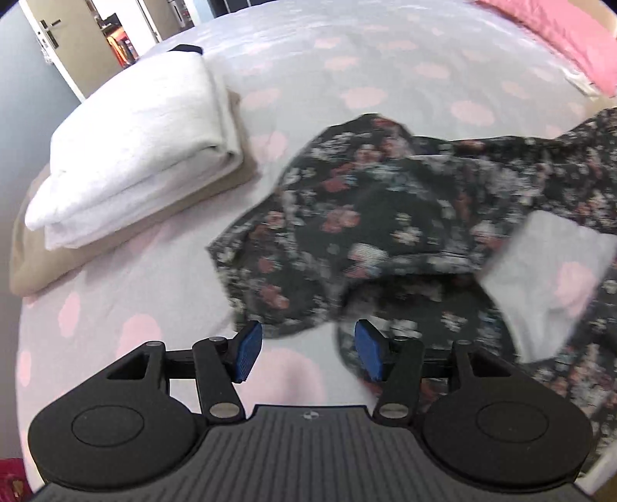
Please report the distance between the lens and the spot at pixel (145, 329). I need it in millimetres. 266mm
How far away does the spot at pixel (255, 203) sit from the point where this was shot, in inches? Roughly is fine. 12in
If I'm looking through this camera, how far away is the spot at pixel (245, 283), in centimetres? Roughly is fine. 26cm
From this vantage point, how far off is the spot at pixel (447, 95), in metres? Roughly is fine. 0.37m
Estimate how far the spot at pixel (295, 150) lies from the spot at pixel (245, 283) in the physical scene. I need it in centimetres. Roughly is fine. 19cm
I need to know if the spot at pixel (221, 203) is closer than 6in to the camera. No
